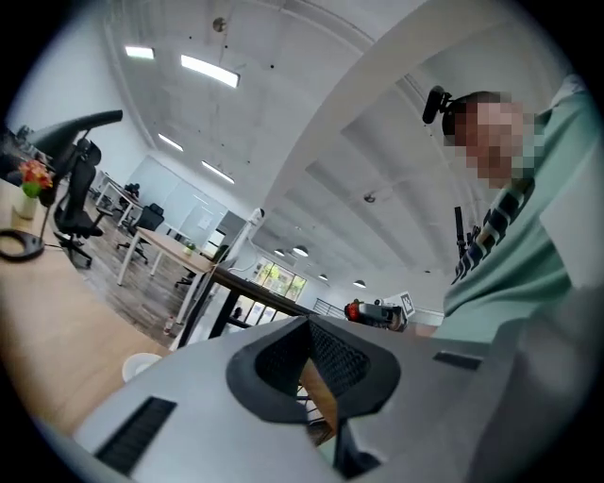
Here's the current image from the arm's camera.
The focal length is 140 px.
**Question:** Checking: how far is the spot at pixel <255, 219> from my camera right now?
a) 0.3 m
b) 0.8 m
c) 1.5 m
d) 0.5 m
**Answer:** b

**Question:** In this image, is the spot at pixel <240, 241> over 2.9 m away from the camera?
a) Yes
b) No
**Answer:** a

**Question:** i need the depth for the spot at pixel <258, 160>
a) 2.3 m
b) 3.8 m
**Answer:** b

